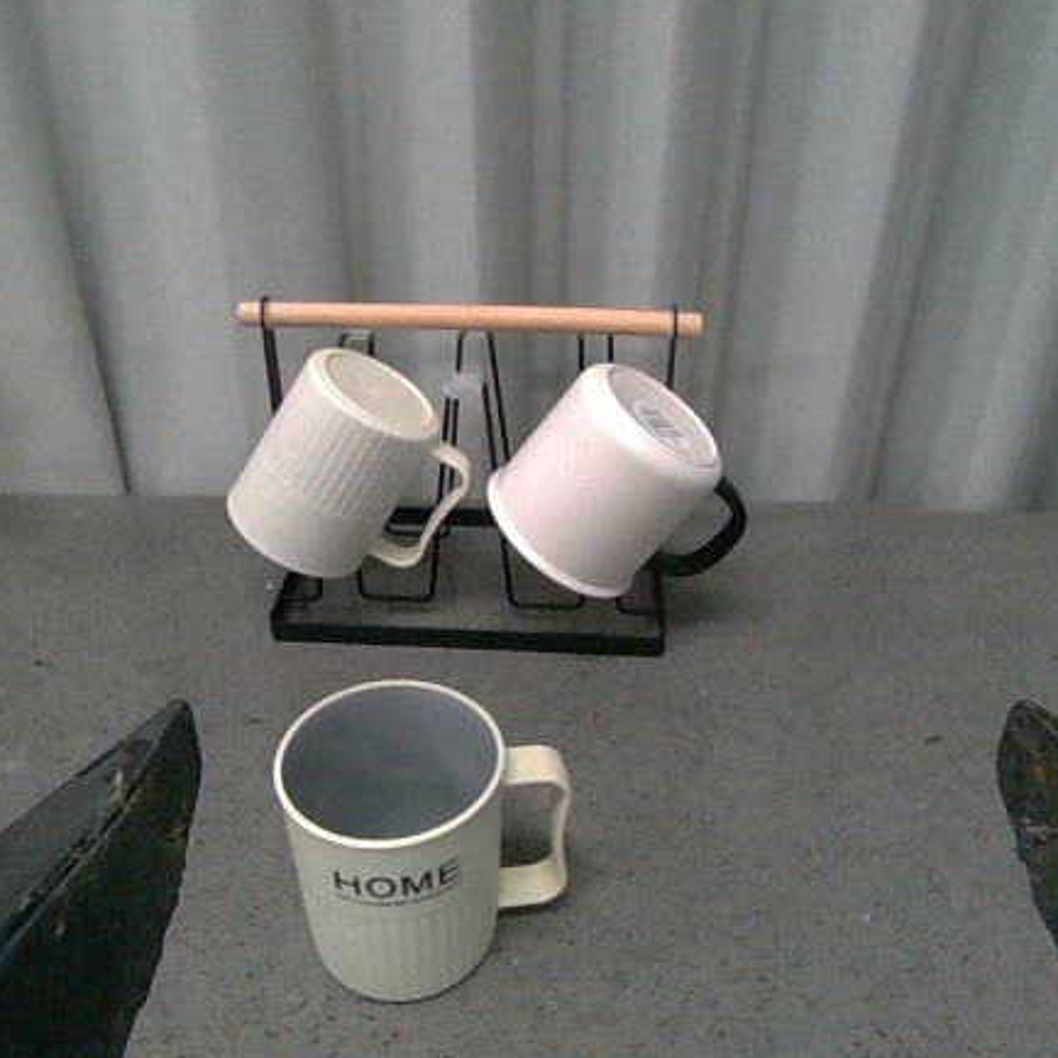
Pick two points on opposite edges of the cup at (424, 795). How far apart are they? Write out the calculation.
Actual span ≈ 11.4 cm
Edges: (396, 680), (468, 972)
Apparent span = √((468 - 396)² + (972 - 680)²) = 301 px
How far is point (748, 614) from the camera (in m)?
0.582
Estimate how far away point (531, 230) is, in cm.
64.0
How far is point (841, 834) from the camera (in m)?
0.436
